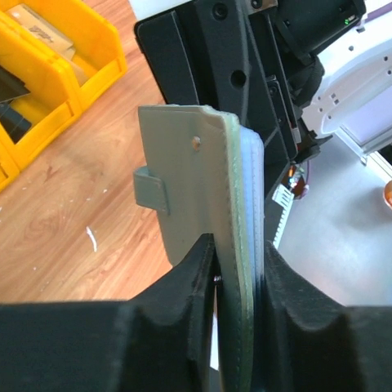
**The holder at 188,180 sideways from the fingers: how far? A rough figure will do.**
left 2 cm

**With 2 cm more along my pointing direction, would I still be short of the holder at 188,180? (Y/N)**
N

